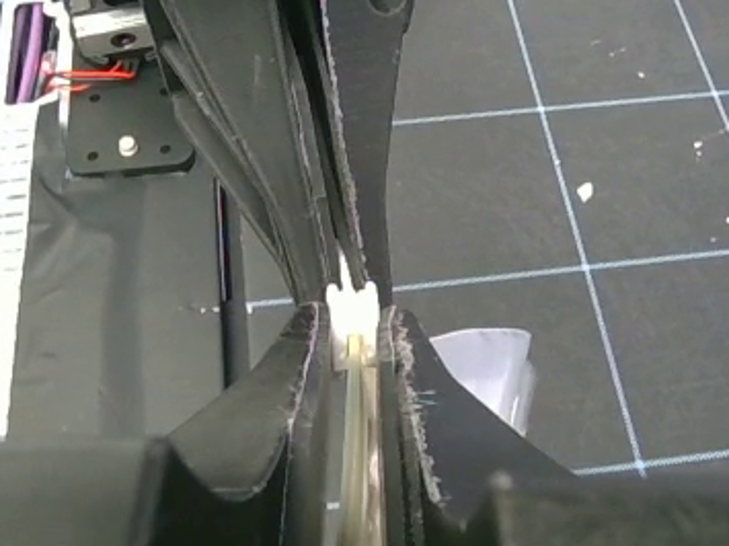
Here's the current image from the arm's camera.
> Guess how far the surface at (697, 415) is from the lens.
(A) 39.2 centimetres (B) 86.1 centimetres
A
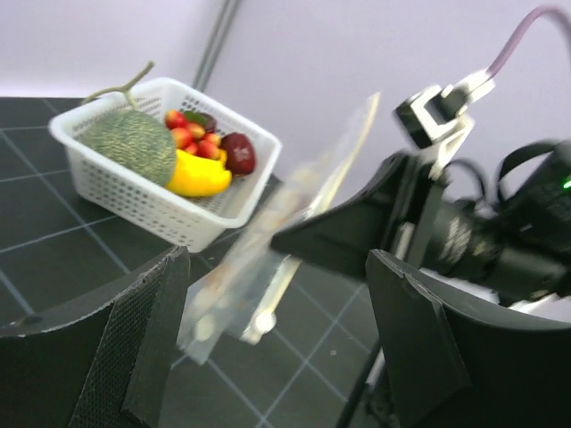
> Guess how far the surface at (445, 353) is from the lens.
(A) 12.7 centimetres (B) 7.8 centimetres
B
